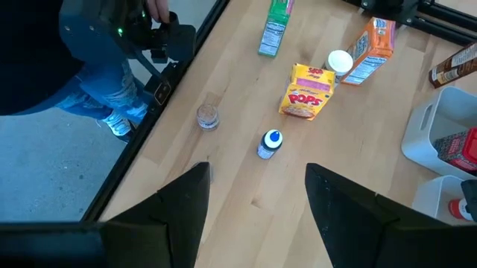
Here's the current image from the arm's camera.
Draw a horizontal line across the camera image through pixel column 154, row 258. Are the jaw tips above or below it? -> above
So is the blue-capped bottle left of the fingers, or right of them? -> right
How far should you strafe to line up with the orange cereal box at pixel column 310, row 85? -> right: 10.6 cm
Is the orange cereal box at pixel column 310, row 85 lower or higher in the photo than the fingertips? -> higher
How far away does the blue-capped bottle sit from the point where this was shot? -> 38.1 cm
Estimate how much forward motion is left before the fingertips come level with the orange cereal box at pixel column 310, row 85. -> 29.4 cm
